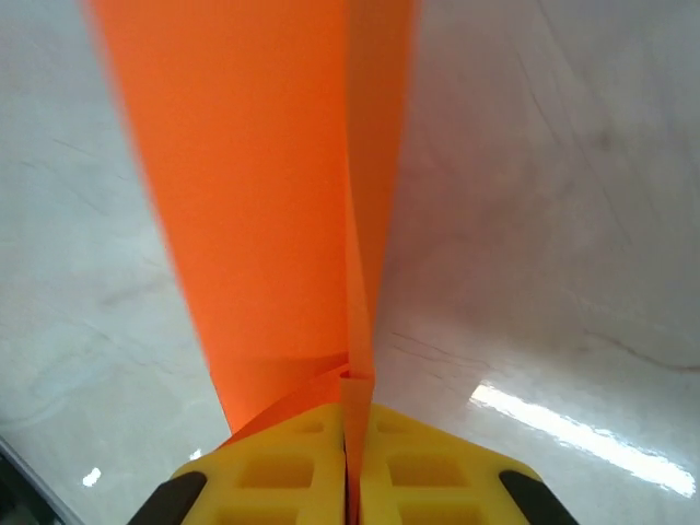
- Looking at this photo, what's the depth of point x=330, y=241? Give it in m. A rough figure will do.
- 0.14 metres.
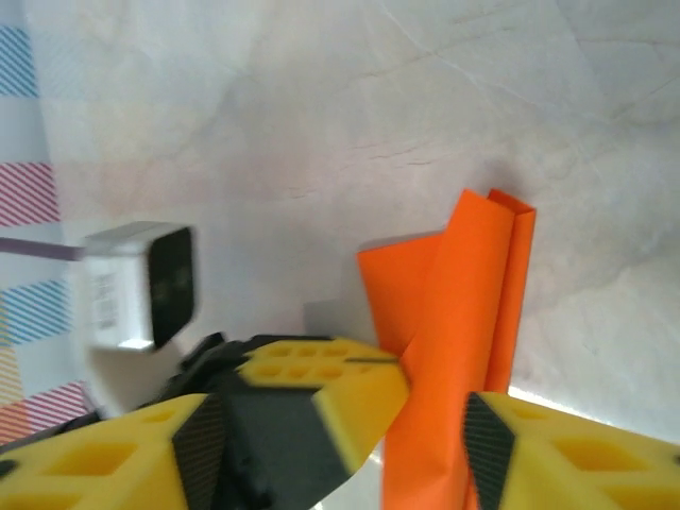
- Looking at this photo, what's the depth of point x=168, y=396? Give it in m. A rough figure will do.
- 0.16 metres.
